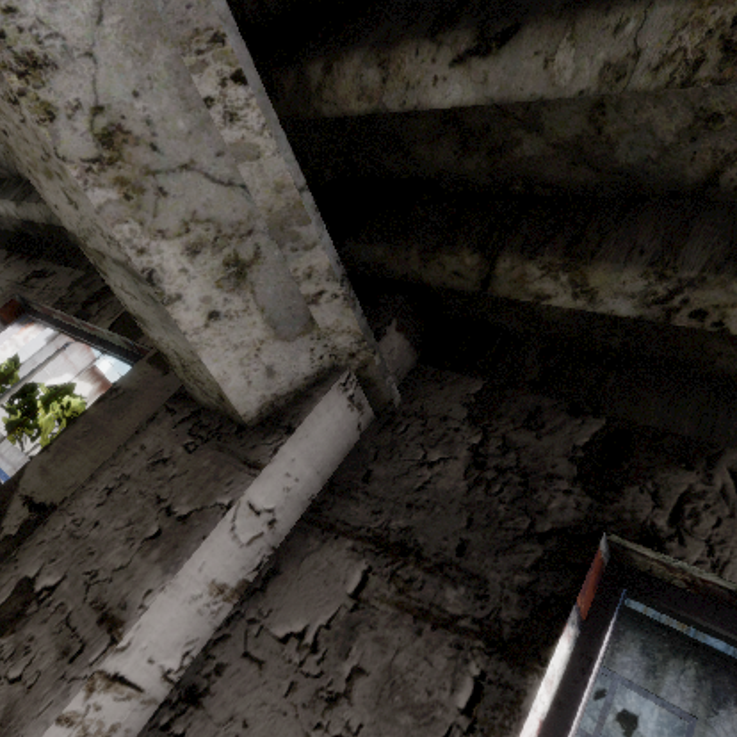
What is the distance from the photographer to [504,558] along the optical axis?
4.66ft

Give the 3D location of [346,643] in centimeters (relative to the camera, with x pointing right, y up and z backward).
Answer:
(-6, -62, -140)

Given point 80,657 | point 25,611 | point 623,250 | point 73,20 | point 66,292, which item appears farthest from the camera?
point 66,292

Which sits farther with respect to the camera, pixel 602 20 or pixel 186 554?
pixel 186 554

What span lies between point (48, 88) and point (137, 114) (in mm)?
166

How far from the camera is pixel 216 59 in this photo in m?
1.10

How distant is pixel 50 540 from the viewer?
1.60 m

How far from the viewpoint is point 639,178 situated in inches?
47.7

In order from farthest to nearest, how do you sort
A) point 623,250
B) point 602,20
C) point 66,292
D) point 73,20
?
point 66,292, point 623,250, point 73,20, point 602,20

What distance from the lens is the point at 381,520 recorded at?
1594 millimetres

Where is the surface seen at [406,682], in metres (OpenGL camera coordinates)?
(0.08, -0.65, -1.31)

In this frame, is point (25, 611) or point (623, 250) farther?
point (25, 611)

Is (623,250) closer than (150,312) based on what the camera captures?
Yes

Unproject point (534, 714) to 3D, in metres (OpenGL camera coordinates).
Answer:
(0.32, -0.67, -1.23)

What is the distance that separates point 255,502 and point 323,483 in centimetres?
26

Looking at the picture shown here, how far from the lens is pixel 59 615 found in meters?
1.42

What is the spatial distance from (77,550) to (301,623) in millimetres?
624

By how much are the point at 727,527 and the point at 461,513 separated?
0.58 m

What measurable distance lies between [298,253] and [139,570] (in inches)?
34.1

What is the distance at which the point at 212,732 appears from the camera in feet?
4.49

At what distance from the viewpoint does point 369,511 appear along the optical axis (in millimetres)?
1626

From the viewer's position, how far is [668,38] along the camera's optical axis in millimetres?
840

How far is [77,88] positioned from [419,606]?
1.34 metres
